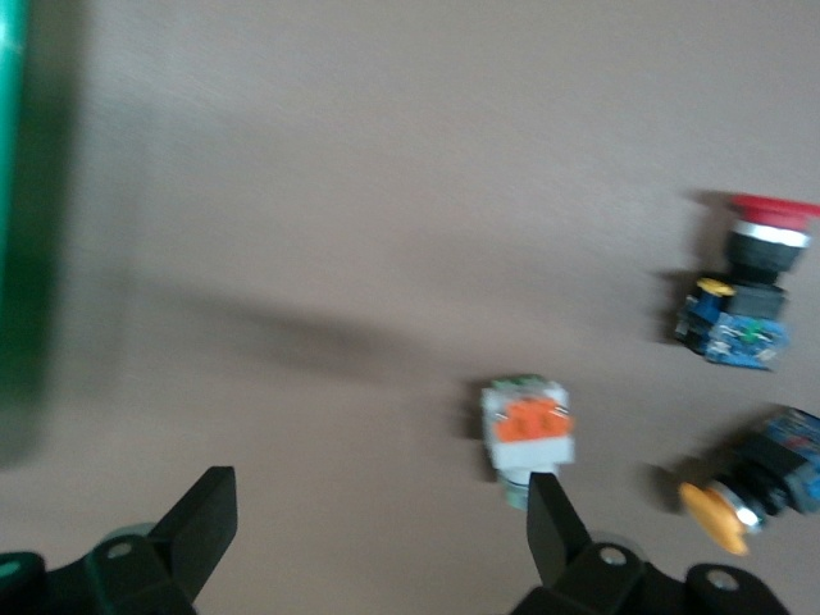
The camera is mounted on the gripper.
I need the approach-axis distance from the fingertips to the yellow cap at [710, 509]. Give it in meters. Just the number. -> 0.083
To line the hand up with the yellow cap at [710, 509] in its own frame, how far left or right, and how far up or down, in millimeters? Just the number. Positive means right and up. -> [+161, -45]
